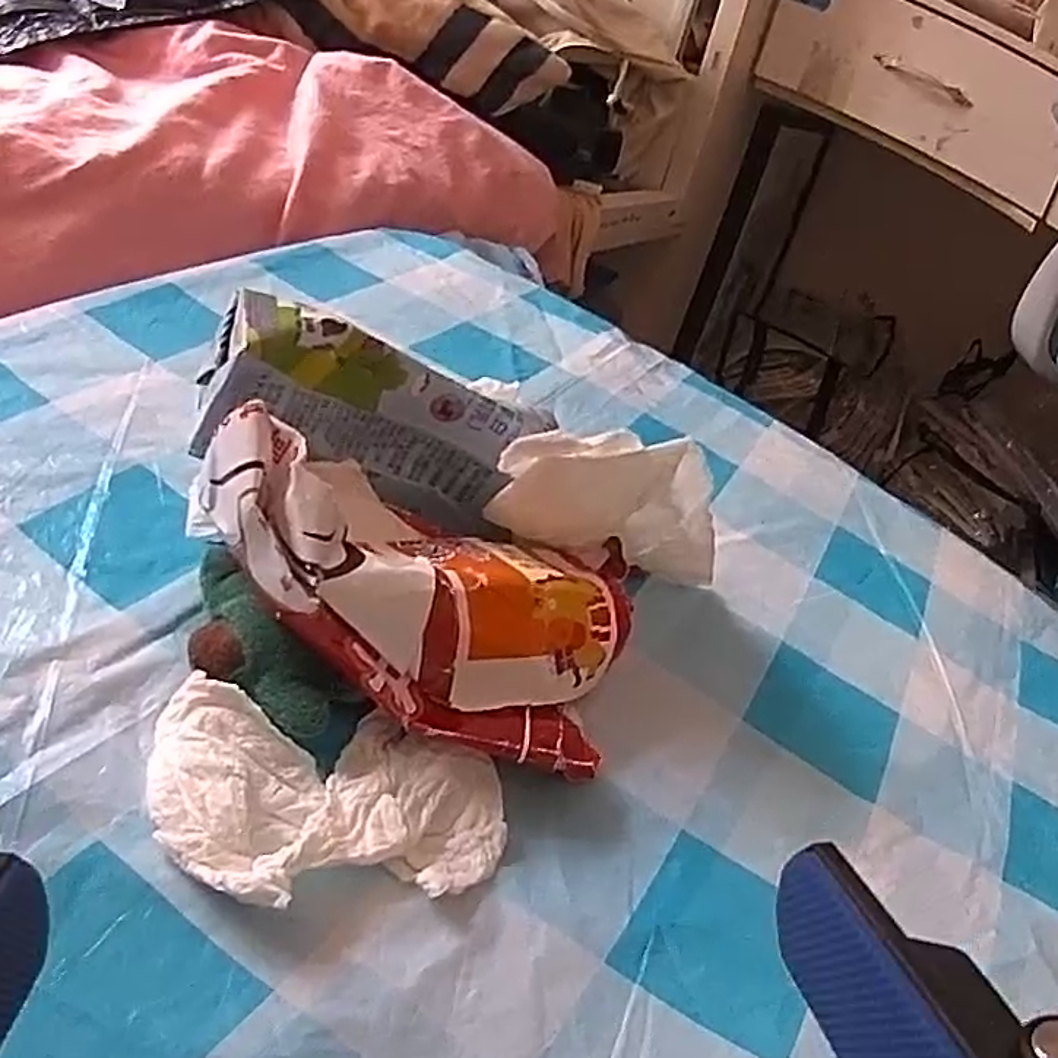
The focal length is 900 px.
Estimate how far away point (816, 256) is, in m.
1.44
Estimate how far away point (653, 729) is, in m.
0.27
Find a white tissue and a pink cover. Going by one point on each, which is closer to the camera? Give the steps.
White tissue: pixel (243, 807), depth ≈ 20.2 cm
Pink cover: pixel (161, 148), depth ≈ 46.6 cm
Comparison: 20.2 < 46.6
Closer: white tissue
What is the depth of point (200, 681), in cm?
22.6
